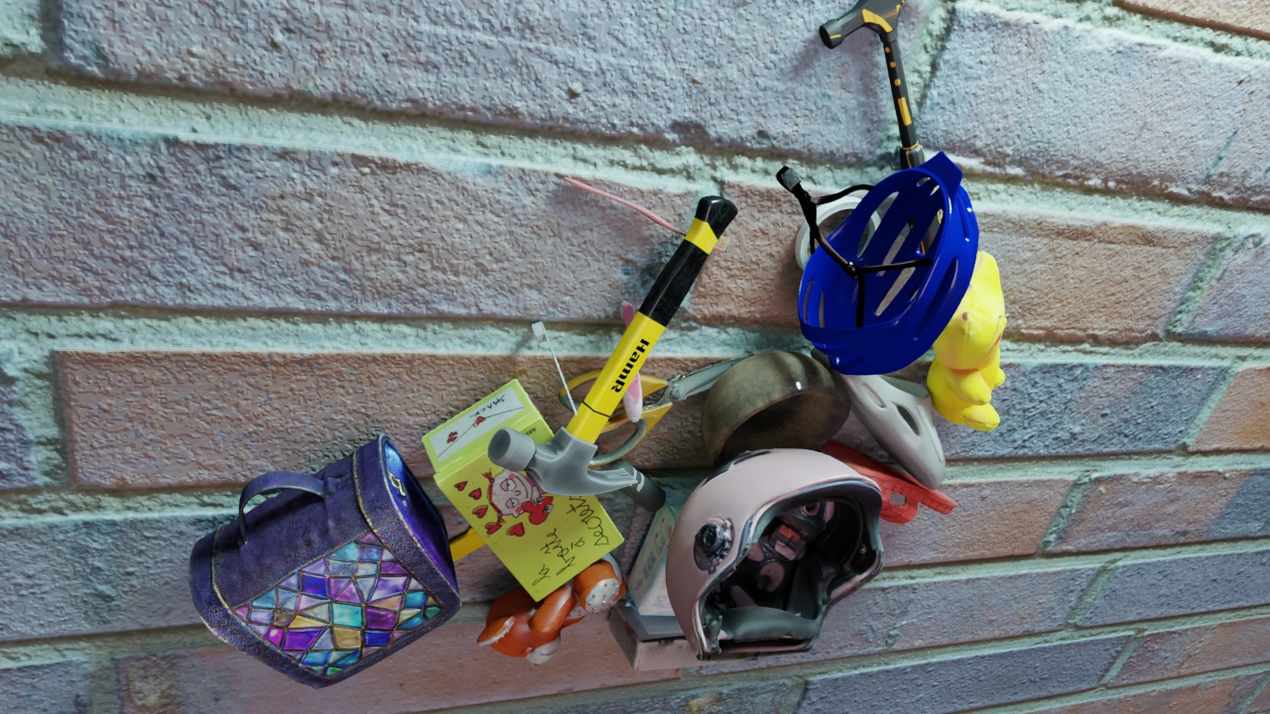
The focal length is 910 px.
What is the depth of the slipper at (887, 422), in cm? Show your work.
Edge pixels: (847, 375), (936, 488)
True span parallel to the image plane ≈ 16.6 cm
Span in pixels = √((936 − 847)² + (488 − 375)²) = 144 px
Distance = focal length × true span / span in pixels = 910 × 16.6 / 144 = 104.9 cm
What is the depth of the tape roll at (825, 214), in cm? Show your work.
Edge pixels: (794, 246), (879, 215)
True span parallel to the image plane ≈ 9.3 cm
Span in pixels = √((879 − 794)² + (246 − 215)²) = 90 px
Distance = focal length × true span / span in pixels = 910 × 9.3 / 90 = 94.0 cm
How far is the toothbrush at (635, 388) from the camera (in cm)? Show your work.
Edge pixels: (631, 304), (633, 422)
True span parallel to the image plane ≈ 12.0 cm
Span in pixels = √((633 − 631)² + (422 − 304)²) = 118 px
Distance = focal length × true span / span in pixels = 910 × 12.0 / 118 = 92.5 cm
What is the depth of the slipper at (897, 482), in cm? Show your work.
Edge pixels: (821, 447), (947, 514)
True span parallel to the image plane ≈ 17.4 cm
Span in pixels = √((947 − 821)² + (514 − 447)²) = 143 px
Distance = focal length × true span / span in pixels = 910 × 17.4 / 143 = 110.7 cm
